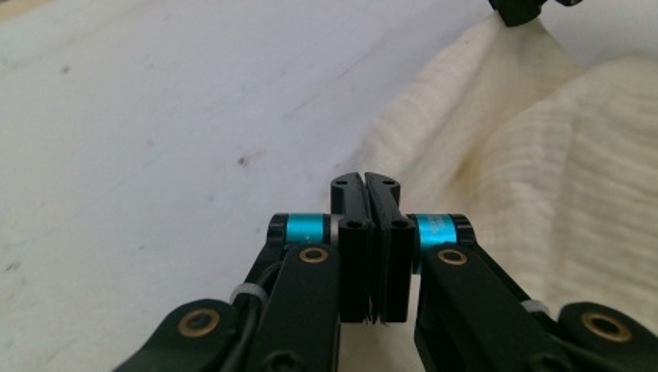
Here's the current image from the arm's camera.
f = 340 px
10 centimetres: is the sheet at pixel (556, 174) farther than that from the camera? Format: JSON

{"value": true}

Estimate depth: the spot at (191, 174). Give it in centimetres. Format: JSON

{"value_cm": 18.9}

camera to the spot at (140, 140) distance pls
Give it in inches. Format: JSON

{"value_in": 8.0}

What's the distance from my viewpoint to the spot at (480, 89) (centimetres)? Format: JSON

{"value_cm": 20.4}

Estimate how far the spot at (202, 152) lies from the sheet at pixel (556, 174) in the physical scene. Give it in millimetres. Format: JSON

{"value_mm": 192}

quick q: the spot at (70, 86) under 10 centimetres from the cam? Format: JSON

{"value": false}

